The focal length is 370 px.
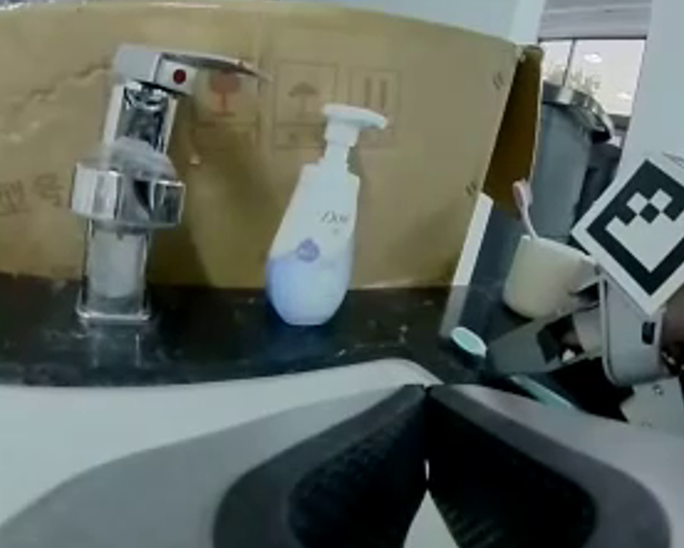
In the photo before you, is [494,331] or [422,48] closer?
[422,48]

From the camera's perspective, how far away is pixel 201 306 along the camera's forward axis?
0.973 feet

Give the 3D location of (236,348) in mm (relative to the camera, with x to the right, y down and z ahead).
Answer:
(-70, 50, 255)

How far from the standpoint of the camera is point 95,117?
0.233 m

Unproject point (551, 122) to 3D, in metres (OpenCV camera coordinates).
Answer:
(0.579, -0.416, 0.875)

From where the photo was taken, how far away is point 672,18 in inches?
33.54

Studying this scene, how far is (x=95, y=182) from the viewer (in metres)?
0.194

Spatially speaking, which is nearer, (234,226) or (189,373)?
(189,373)

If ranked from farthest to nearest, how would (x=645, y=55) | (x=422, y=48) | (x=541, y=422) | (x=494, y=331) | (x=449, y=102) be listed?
(x=645, y=55) → (x=494, y=331) → (x=449, y=102) → (x=422, y=48) → (x=541, y=422)

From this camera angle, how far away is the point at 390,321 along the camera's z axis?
34.9cm

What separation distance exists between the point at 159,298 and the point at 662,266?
12.84 inches

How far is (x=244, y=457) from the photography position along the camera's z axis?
0.080m

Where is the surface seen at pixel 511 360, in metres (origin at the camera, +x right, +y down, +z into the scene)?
(0.110, 0.061, 0.232)

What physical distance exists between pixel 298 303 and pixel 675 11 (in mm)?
1710

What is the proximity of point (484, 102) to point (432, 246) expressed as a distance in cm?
17.5

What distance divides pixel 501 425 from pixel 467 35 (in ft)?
1.092

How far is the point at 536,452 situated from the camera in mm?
70

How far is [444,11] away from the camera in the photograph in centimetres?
78.9

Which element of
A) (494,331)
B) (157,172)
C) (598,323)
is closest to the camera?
(598,323)

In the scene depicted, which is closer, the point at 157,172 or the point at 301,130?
the point at 157,172

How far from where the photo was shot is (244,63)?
0.807ft

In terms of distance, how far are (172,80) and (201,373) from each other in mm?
176

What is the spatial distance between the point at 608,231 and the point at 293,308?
220 millimetres
